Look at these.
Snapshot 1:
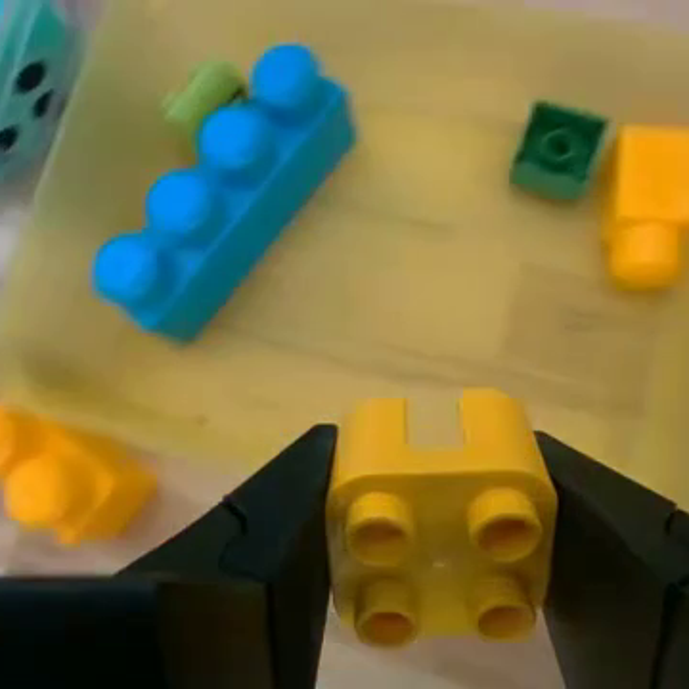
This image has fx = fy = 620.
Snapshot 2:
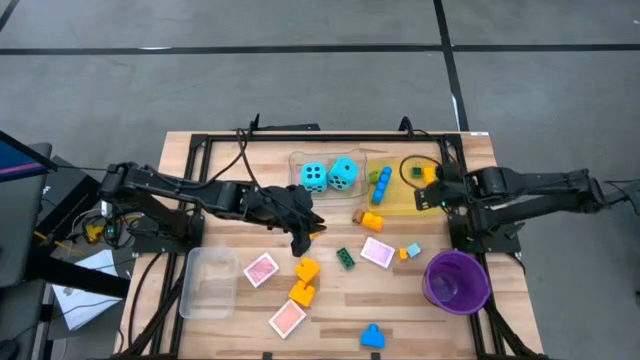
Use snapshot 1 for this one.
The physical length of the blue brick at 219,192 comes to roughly 12 centimeters.
